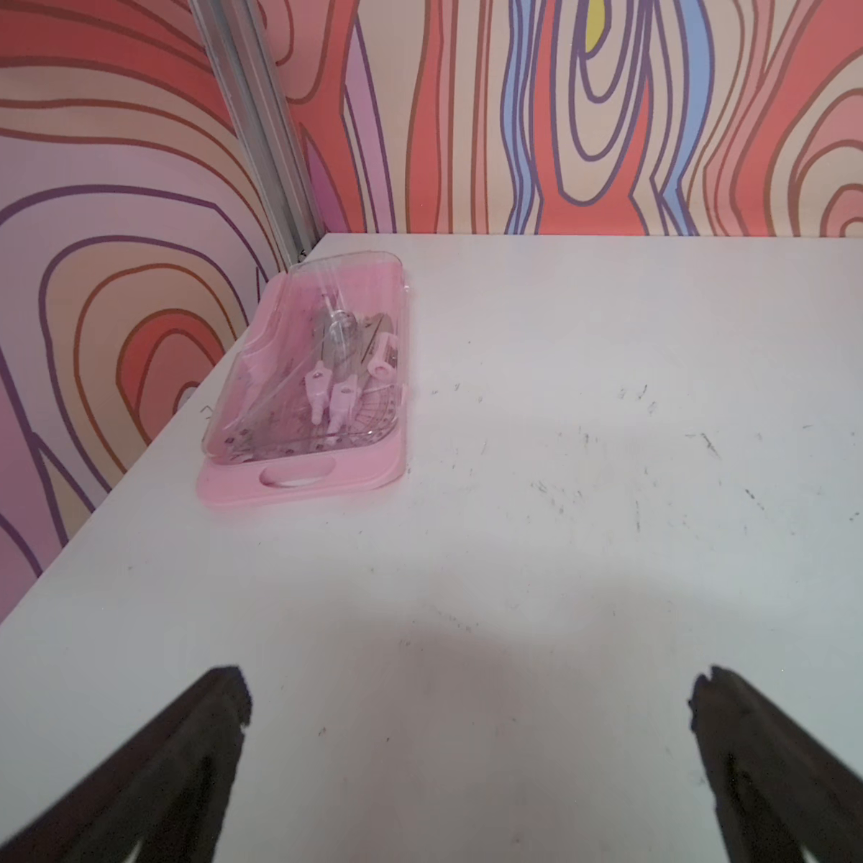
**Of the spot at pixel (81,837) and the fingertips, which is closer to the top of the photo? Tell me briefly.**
The fingertips are closer to the top edge than the spot at pixel (81,837).

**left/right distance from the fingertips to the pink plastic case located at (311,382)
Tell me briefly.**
89 millimetres left, roughly.

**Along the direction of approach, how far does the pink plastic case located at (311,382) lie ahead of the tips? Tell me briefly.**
The pink plastic case located at (311,382): 195 millimetres.

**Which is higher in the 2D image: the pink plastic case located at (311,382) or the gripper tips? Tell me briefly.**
The pink plastic case located at (311,382) is higher in the 2D image.

